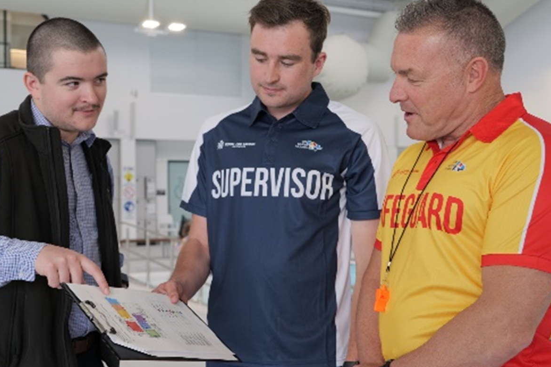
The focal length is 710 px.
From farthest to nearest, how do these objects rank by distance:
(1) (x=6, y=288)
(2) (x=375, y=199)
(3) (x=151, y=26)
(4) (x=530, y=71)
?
(4) (x=530, y=71) → (3) (x=151, y=26) → (2) (x=375, y=199) → (1) (x=6, y=288)

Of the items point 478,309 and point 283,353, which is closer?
point 478,309

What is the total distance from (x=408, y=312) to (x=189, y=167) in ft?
3.32

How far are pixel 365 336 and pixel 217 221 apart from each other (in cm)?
63

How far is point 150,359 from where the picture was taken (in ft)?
4.70

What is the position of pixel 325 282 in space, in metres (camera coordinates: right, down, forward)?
(0.14, 0.29, 2.08)

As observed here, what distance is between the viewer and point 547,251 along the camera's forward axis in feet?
4.33

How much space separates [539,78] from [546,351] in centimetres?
1769

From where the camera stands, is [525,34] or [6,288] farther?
[525,34]

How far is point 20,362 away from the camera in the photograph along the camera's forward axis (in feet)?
5.72

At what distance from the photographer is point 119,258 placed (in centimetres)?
218

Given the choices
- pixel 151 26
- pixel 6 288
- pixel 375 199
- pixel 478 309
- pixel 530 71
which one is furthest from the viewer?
pixel 530 71

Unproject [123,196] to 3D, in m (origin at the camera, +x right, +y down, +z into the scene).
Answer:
(-3.70, 0.31, 17.25)

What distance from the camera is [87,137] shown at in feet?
6.89

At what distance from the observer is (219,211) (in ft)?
7.03

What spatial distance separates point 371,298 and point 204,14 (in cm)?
1423

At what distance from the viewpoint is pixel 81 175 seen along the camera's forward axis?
2074 mm

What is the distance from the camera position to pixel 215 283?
85.5 inches

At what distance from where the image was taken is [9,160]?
5.90 ft

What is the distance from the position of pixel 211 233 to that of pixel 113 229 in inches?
11.7

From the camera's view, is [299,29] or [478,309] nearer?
[478,309]

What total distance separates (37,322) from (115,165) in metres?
16.2

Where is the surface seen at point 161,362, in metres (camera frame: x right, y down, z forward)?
(-0.96, 1.51, 5.92)
